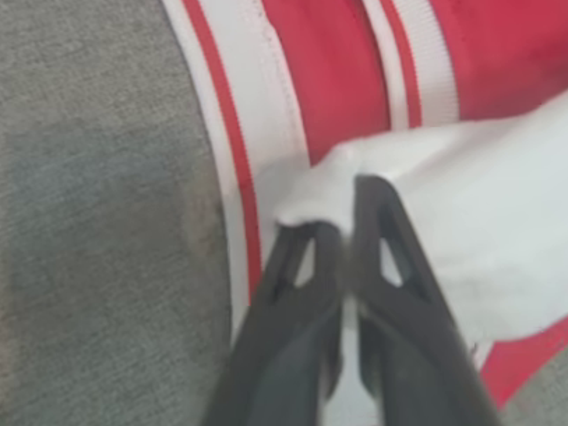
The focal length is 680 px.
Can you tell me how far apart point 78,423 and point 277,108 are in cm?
8.2

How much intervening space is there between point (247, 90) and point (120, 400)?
0.246ft

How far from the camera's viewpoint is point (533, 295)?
12.1cm

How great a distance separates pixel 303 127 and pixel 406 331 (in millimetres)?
95

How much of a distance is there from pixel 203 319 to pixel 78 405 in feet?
0.102

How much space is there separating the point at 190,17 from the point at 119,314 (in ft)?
0.226

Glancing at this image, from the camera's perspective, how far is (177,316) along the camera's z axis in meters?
0.162

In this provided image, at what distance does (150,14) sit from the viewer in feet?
0.517

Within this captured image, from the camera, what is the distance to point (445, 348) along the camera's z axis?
0.075m

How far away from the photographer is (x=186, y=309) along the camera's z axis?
0.533 feet

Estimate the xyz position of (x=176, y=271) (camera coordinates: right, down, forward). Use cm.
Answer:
(-2.4, 1.3, 16.1)

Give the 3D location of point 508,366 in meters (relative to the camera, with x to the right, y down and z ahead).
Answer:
(0.062, 0.042, 0.185)

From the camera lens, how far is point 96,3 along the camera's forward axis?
0.507 feet

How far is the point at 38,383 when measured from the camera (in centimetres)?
15.4

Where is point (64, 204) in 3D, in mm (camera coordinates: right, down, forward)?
(-46, -2, 154)

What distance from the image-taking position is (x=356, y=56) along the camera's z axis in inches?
6.59

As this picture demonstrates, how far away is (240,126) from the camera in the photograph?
16.3cm

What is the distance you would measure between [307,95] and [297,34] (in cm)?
1.5
